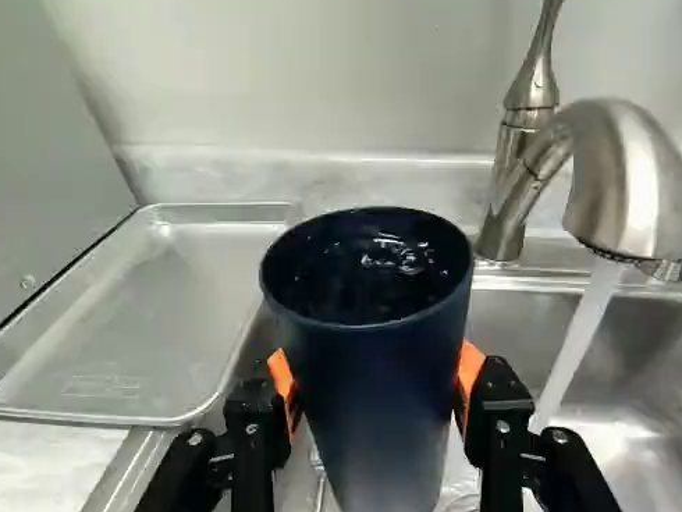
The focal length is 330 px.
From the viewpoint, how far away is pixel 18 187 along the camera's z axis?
35.4 centimetres

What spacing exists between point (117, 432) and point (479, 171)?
456 mm

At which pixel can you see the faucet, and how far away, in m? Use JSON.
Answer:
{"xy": [633, 188], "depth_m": 0.129}

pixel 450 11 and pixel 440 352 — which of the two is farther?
pixel 450 11

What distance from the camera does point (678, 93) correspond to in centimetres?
34.6

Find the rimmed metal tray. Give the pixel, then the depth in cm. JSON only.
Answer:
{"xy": [125, 320], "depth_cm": 35.8}

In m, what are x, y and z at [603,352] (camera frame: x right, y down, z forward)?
(0.322, 0.118, 0.368)

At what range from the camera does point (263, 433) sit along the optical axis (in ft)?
0.389

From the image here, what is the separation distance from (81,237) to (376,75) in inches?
15.50

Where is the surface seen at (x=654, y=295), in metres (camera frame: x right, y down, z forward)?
(0.347, 0.043, 0.329)

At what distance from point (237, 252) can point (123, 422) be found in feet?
0.745

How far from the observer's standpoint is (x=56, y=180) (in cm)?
39.3

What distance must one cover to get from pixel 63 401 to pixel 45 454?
0.039 meters

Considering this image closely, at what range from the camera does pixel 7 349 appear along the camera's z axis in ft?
1.115

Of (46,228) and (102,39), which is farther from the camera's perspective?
(102,39)

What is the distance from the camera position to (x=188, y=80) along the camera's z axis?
17.43 inches

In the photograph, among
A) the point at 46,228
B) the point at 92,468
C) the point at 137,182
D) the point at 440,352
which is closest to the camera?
the point at 440,352

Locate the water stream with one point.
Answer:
[576, 340]

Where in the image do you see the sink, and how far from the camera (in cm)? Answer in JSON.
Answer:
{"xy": [661, 477], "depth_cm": 33.7}

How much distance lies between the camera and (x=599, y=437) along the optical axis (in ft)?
1.254

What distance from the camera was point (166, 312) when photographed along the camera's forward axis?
0.361 meters

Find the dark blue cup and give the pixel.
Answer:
(369,383)
